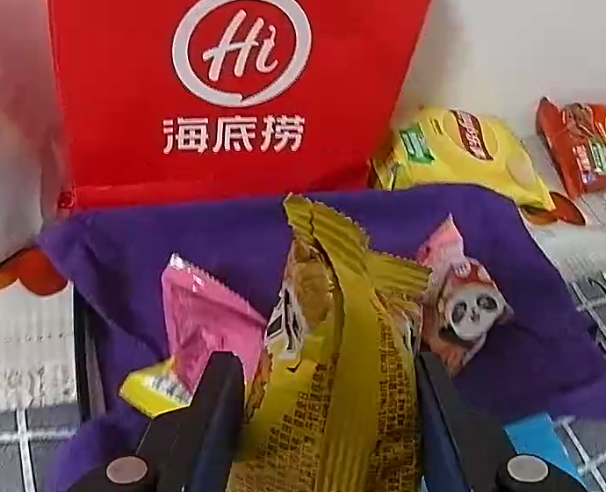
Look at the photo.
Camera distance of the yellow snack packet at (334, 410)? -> 0.102 metres
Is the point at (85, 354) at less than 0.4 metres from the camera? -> yep
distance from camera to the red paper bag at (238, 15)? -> 0.288 metres
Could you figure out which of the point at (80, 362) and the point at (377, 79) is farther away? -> the point at (377, 79)
